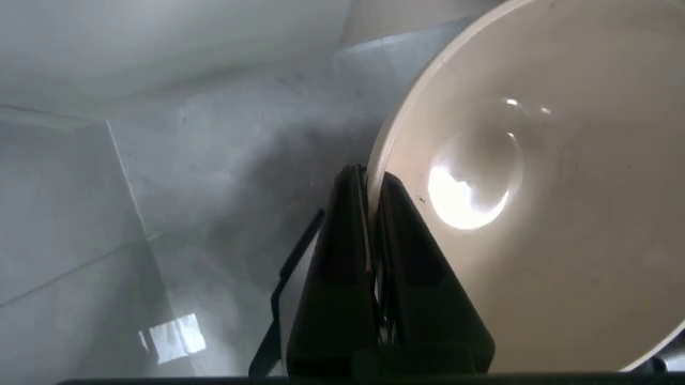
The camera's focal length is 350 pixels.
1. I want to know how far the point at (490, 263) is from the camera.
Roughly 18 cm from the viewpoint.
2. How far is it from the point at (290, 268) over to the point at (490, 263)?
The distance is about 37 cm.
3. Tell me how much more distant the point at (249, 318) is than the point at (290, 268).
21 cm, approximately.
4. Depth to the point at (389, 33), please.
That's 59 cm.
5. How far away does the point at (431, 34) sit from the point where this was shot?
That's 71 cm.
6. How far off is the point at (338, 135) from whoever took this picture?
The depth is 71 cm.
7. how far apart the point at (338, 135) and the point at (389, 33)
Somewhere around 21 cm.
